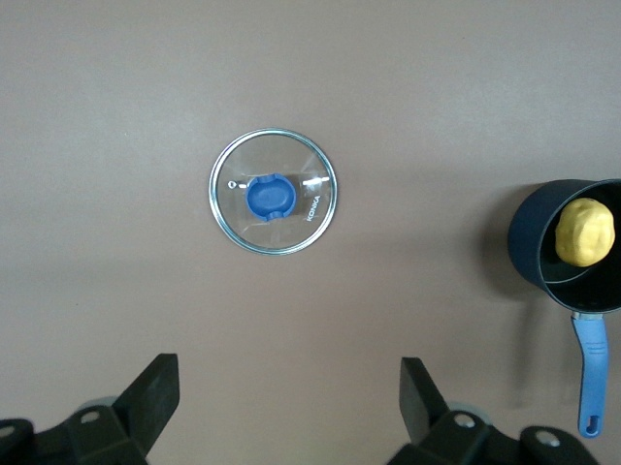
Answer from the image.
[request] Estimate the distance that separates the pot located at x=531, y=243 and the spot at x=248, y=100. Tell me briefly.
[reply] Around 0.411m, point to point.
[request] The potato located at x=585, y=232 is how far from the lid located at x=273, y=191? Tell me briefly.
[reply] About 0.404m apart.
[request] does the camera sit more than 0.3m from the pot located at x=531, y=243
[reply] Yes
